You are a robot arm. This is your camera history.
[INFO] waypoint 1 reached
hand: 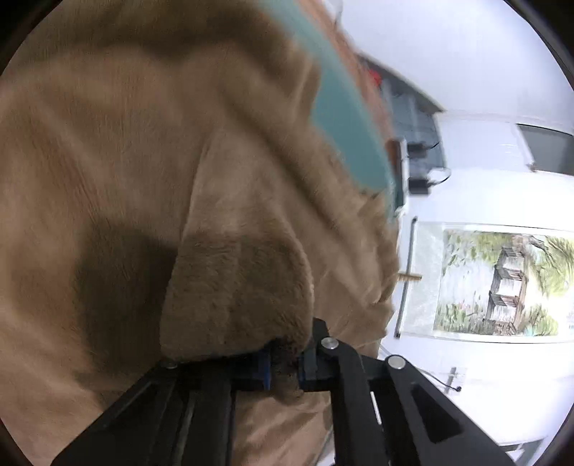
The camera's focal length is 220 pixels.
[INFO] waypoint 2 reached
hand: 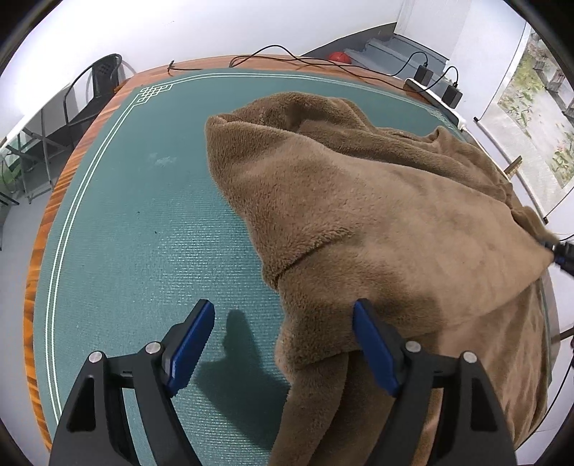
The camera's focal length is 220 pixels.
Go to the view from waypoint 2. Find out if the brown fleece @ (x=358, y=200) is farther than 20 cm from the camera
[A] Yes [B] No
[B] No
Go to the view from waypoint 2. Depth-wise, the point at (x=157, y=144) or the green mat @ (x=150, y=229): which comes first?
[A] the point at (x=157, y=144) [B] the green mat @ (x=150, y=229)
[B] the green mat @ (x=150, y=229)
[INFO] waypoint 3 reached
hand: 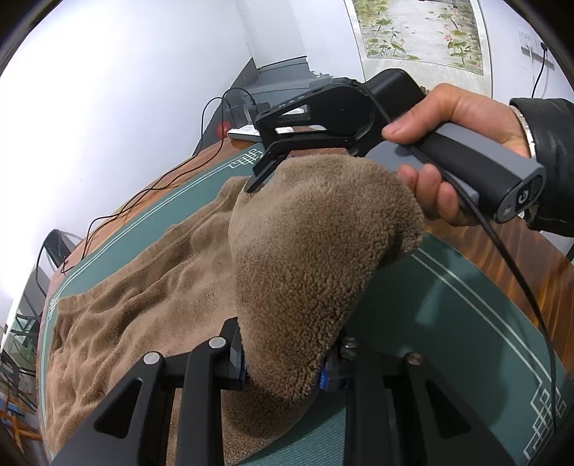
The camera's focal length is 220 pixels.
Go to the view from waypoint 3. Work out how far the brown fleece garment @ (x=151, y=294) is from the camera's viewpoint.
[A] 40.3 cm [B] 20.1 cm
[B] 20.1 cm
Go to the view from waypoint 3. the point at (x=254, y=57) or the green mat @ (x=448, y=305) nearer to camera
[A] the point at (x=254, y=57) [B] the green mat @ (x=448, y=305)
[B] the green mat @ (x=448, y=305)
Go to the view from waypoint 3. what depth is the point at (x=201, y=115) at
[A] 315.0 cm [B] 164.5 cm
[B] 164.5 cm
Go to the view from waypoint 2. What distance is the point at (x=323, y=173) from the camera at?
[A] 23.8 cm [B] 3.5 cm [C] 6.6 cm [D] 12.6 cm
[D] 12.6 cm
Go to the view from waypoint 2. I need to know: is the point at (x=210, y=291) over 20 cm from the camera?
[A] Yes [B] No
[B] No
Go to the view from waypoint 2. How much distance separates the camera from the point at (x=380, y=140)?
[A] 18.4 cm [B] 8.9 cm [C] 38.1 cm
[A] 18.4 cm
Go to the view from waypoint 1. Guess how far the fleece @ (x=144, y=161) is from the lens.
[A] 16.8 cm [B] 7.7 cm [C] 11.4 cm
[B] 7.7 cm
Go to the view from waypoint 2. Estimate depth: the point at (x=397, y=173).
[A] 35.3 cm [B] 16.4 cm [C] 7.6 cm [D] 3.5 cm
[B] 16.4 cm
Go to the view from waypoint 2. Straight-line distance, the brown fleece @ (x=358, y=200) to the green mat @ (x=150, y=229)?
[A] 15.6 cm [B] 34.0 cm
[A] 15.6 cm
